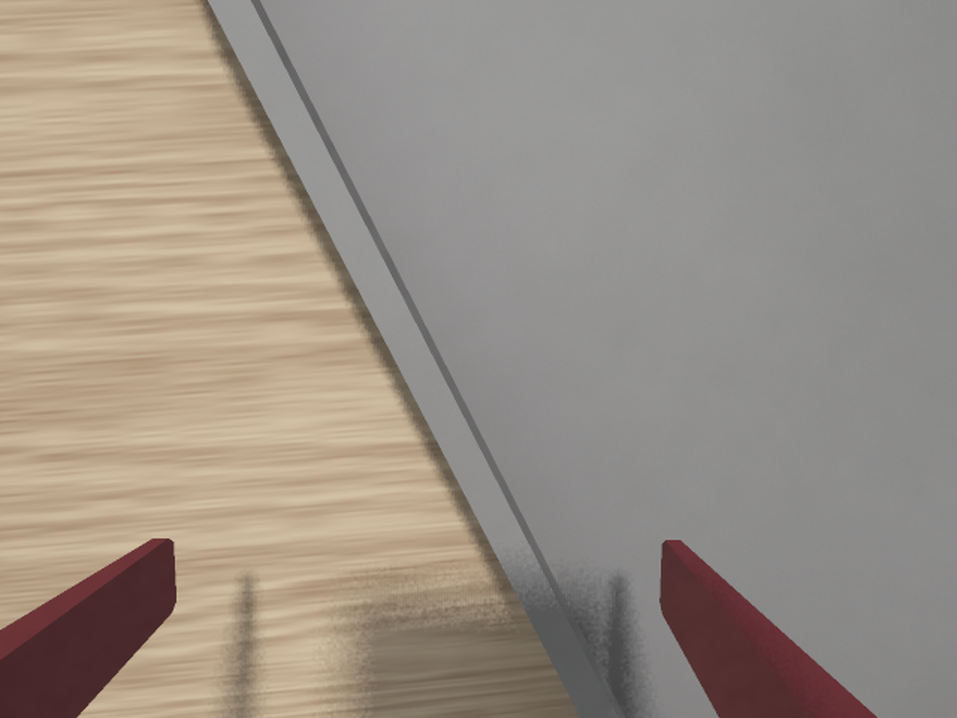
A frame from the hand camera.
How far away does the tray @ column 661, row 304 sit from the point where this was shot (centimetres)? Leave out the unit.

13.8

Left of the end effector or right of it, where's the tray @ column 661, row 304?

right

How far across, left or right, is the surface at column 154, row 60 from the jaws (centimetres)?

left by 6.1

